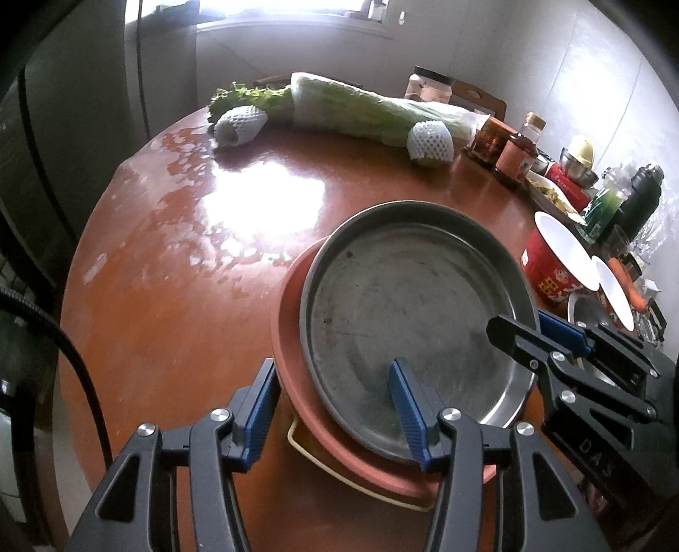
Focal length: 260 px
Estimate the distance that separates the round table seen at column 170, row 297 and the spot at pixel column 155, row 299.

0.012 meters

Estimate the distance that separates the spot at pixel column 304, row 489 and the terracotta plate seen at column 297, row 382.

0.063 meters

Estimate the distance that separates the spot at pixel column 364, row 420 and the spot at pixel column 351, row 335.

0.041 meters

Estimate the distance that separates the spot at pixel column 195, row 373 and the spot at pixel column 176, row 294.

0.058 meters

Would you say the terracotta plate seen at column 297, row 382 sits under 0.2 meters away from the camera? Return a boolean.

true

